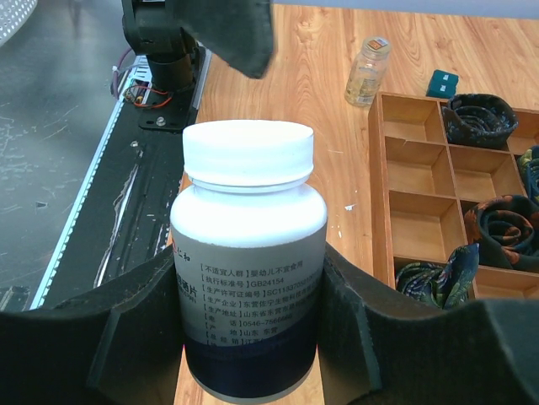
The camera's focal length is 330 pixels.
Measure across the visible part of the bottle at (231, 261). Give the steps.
Physical size ≈ 4.5 cm
Edge pixels: (174, 261), (322, 261)
Apparent size = 322 - 174 = 148 px
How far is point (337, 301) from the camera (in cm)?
8.8
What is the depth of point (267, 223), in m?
0.09
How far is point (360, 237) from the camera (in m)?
0.41
